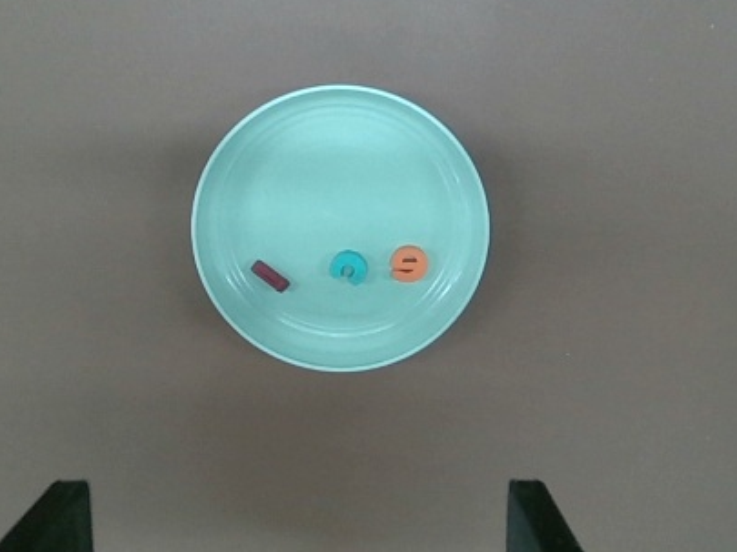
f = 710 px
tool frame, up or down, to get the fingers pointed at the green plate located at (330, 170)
It's up.
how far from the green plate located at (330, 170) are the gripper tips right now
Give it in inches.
Estimated at 13 in.
